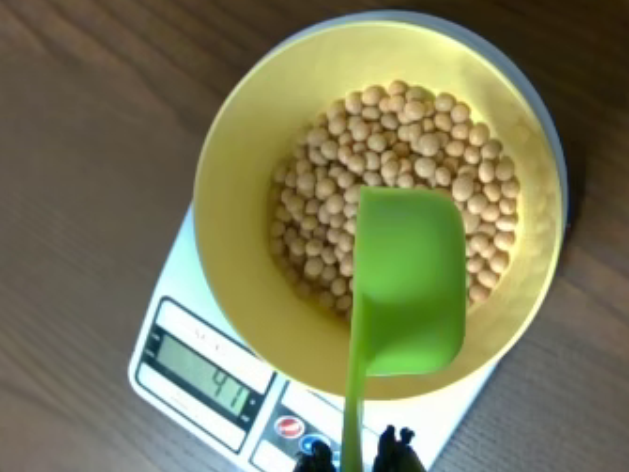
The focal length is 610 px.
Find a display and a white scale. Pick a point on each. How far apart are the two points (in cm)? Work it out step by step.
Display: pixel (181, 360), depth ≈ 29.9 cm
White scale: pixel (239, 405), depth ≈ 29.3 cm
Offset across the image ≈ 3.6 cm
Depth offset = 29.9 − 29.3 = 0.6 cm
Straight-line distance = √(offset across the image² + depth offset²) = √(3.6² + 0.6²) = 3.6 cm
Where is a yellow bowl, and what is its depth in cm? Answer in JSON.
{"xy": [376, 47], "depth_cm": 19.5}
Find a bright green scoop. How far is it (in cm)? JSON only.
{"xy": [410, 239], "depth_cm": 12.3}
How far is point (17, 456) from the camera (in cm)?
36.6
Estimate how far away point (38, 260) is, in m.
0.34
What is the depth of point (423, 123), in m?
0.22
